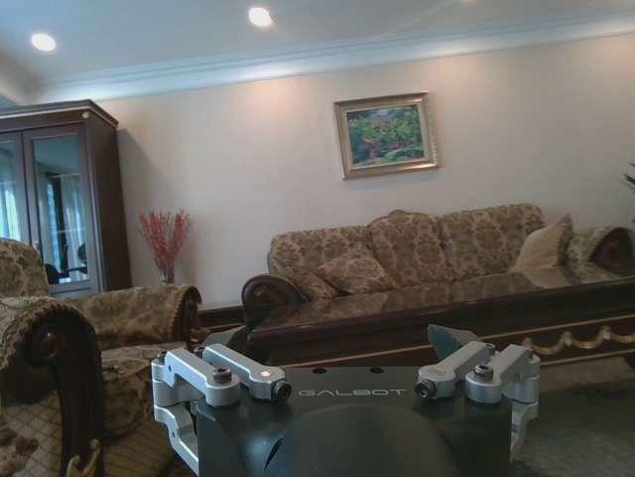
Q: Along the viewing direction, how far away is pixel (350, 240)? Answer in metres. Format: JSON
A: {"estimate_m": 2.72}
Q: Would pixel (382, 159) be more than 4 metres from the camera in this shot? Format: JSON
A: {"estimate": false}
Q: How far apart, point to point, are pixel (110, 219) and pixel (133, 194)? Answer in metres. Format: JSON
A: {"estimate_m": 0.32}
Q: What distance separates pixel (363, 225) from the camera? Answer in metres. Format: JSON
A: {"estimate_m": 3.02}
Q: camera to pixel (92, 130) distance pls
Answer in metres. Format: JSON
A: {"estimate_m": 2.68}
